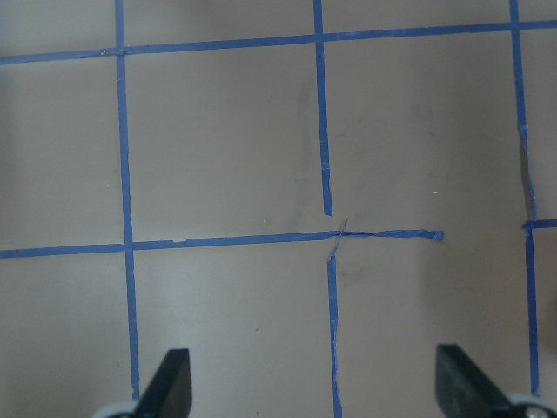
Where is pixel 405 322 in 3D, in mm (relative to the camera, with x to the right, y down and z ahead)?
(150, 134, 483)

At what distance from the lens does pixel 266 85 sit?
49.1cm

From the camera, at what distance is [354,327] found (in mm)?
484

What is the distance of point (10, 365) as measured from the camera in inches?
19.35

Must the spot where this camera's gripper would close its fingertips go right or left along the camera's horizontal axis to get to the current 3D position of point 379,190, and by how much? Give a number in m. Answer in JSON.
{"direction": "right", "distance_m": 0.108}

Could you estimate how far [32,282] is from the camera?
1.616 ft

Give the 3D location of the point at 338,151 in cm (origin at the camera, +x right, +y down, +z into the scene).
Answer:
(7.0, -7.2, 48.8)

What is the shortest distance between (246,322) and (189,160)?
0.682ft

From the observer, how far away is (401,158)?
0.486 metres

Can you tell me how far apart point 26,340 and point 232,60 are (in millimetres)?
425

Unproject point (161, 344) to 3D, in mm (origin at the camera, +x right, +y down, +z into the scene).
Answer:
(-143, 162, 488)

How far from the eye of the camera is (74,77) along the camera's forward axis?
0.496 metres

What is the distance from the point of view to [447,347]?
13.9 centimetres

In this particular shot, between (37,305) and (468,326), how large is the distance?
1.710ft

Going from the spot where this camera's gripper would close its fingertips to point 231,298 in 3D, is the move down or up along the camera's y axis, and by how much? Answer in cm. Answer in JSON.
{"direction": "down", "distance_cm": 4.8}

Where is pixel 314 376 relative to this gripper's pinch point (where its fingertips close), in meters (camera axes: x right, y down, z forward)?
(0.030, 0.141, 0.324)

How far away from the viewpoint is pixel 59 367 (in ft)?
1.608

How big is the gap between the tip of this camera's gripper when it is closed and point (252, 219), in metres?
0.335

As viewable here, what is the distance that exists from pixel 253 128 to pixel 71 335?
13.20 inches

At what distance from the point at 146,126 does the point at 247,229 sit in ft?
0.577

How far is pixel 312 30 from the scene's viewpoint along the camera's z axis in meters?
0.491

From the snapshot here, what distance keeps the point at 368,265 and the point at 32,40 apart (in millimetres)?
496
